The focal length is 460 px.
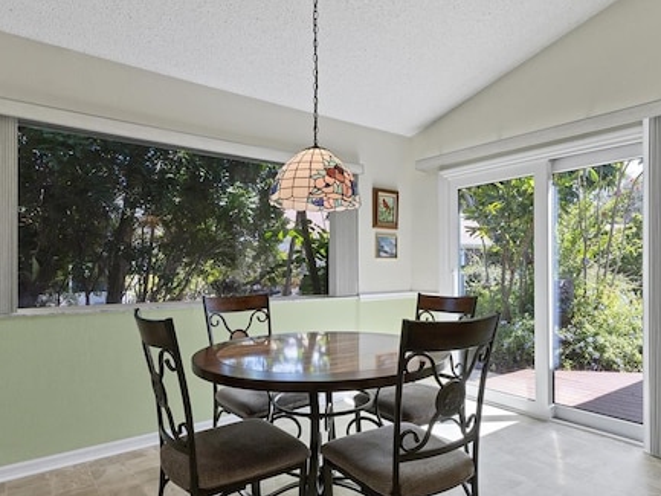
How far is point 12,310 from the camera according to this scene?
268cm

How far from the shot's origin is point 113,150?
3.13 metres

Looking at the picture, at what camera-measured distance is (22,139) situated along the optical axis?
284cm

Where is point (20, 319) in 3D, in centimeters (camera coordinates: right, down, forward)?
(-173, 41, 268)

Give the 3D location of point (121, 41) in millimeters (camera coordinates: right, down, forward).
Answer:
(-1221, -1202, 2879)

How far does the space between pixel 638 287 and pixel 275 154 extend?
8.89 ft

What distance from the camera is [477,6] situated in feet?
9.52

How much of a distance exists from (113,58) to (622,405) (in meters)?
4.00

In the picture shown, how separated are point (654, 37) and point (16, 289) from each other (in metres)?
4.04

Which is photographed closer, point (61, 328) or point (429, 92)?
point (61, 328)

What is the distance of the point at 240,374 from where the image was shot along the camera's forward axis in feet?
5.35

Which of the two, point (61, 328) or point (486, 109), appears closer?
point (61, 328)

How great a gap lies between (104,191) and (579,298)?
131 inches

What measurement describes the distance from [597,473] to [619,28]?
9.03ft

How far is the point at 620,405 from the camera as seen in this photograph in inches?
119

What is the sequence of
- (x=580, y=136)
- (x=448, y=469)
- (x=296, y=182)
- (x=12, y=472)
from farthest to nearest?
(x=580, y=136), (x=12, y=472), (x=296, y=182), (x=448, y=469)

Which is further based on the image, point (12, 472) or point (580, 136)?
point (580, 136)

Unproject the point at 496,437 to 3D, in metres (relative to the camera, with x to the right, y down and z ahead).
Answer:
(1.13, 1.28, 3.02)

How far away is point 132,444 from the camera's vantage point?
2960mm

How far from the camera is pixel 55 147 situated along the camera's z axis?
9.65 ft

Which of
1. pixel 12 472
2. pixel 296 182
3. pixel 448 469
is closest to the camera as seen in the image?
pixel 448 469

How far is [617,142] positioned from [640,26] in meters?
0.70

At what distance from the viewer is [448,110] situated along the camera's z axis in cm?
411
